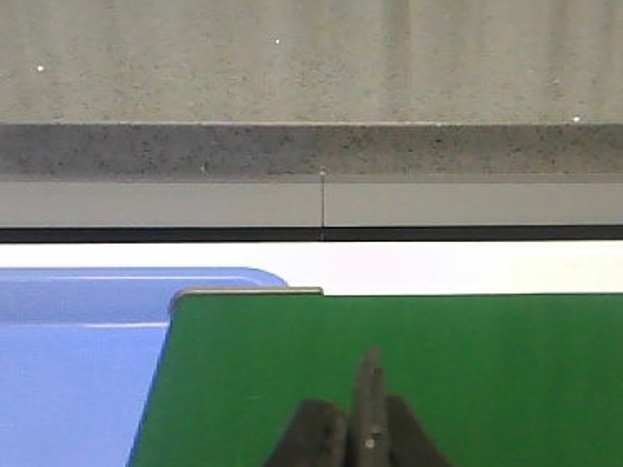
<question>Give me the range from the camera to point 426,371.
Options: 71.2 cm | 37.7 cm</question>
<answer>37.7 cm</answer>
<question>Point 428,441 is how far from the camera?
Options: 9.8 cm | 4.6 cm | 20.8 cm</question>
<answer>9.8 cm</answer>
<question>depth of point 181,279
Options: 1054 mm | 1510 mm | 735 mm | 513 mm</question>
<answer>513 mm</answer>
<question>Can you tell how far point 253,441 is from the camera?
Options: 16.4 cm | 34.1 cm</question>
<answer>34.1 cm</answer>
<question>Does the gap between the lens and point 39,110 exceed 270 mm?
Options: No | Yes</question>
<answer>Yes</answer>
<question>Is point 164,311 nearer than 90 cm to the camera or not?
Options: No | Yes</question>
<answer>Yes</answer>
